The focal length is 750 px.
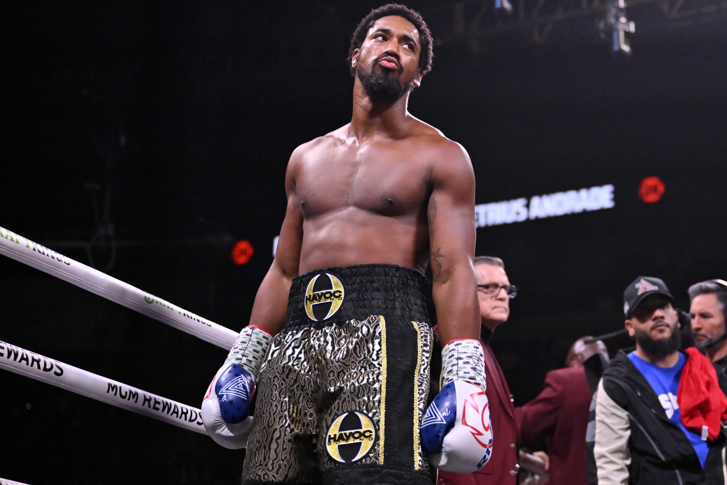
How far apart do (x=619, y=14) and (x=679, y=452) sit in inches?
177

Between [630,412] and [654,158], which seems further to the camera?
[654,158]

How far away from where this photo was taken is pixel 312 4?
6.66 meters

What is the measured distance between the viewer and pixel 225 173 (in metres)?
7.65

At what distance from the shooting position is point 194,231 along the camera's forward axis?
7092 mm

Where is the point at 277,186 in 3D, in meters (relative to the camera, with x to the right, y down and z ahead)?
(-0.92, -0.59, 7.93)

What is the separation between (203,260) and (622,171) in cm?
451

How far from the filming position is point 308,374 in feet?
4.83

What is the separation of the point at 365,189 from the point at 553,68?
6647 millimetres

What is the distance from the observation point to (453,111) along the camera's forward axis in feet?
26.4

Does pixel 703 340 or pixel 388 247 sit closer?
pixel 388 247

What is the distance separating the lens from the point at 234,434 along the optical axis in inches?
62.6

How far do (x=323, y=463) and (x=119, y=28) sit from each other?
5208 mm

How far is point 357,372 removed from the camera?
4.68 ft

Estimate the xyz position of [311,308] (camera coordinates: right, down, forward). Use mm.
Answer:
(-108, 137, 1560)

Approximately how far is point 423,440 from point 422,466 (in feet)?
0.19

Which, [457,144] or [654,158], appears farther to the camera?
[654,158]

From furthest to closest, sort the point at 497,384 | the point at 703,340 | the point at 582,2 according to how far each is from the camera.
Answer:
the point at 582,2, the point at 703,340, the point at 497,384

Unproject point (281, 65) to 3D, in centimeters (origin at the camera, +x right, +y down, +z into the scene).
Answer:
(-77, -166, 702)

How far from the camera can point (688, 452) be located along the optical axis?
2762mm

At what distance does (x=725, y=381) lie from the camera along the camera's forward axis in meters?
3.07

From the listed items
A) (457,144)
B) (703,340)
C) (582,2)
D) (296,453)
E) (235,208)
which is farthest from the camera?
(235,208)

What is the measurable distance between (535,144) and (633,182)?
1.12 metres
